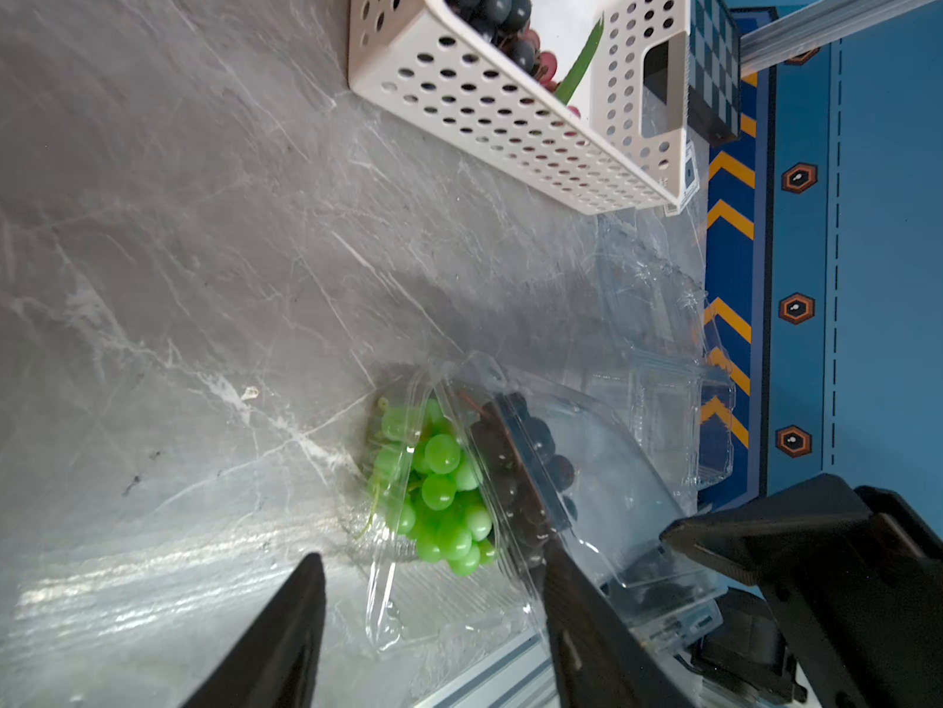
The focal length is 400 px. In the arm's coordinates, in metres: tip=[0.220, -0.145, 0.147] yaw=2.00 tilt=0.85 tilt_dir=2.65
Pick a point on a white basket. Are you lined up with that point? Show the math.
White basket: pixel (425, 67)
Where the gripper would land if it went straight down: (257, 460)
Gap right in the image ~ 0.061 m
Gap up in the image ~ 0.180 m
Image right, in the arm's axes = (cos(yaw), sin(yaw)) = (cos(2.00), sin(2.00)) = (-0.416, 0.909)
Image up, in the arm's axes = (-sin(yaw), cos(yaw)) = (-0.909, -0.416)
Move = gap right * image right + gap up * image up = 0.061 * (-0.416, 0.909) + 0.180 * (-0.909, -0.416) = (-0.189, -0.019) m
Goal = tip + move = (0.220, -0.145) + (-0.189, -0.019) = (0.031, -0.164) m
Distance to move = sqrt((-0.189)**2 + (-0.019)**2) = 0.190 m
Lined up (within 0.02 m)? 0.190 >= 0.02, so no
